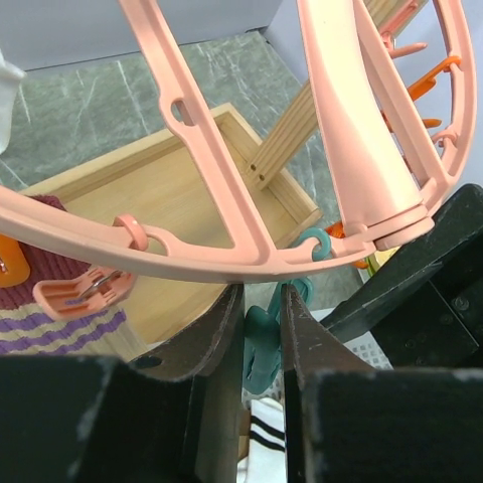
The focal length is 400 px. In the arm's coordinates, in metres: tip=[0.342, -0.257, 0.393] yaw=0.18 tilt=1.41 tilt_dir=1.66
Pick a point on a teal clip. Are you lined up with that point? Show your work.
Teal clip: pixel (256, 352)
Spot straight below the gripper: (266, 290)
Error right in the image: about -0.002 m
Error up in the image: about -0.023 m
Image right, in the arm's axes = (cos(yaw), sin(yaw)) = (cos(0.18), sin(0.18)) = (0.984, 0.179)
Image up, in the arm's axes = (-sin(yaw), cos(yaw)) = (-0.179, 0.984)
Move = error right * image right + error up * image up = -0.002 * (0.984, 0.179) + (-0.023) * (-0.179, 0.984) = (0.002, -0.023) m
Target = tip + move = (0.342, -0.257) + (0.002, -0.023) = (0.344, -0.280) m
Length of the move = sqrt(0.002^2 + (-0.023)^2) = 0.023 m
Lined up (within 0.02 m)? 0.023 >= 0.02, so no
